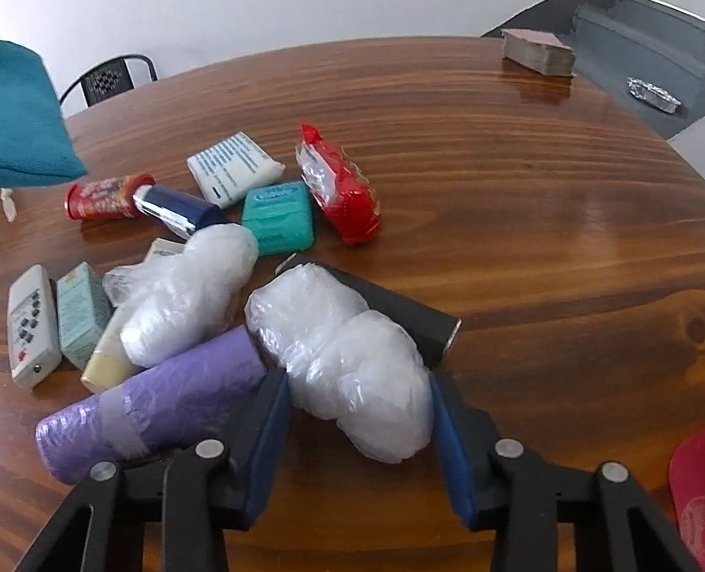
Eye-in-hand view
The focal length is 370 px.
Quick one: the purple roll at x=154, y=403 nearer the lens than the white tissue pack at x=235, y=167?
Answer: yes
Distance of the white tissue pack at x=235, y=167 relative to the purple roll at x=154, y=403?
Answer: 17.3 centimeters
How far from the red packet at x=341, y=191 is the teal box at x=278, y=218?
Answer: 3.8 centimeters
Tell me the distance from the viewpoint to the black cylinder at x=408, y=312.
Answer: 14.3 centimeters
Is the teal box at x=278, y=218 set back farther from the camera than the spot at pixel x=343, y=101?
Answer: no
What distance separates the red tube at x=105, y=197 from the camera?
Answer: 22.9 centimeters
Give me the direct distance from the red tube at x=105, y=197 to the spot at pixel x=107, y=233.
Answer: 2.8 centimeters
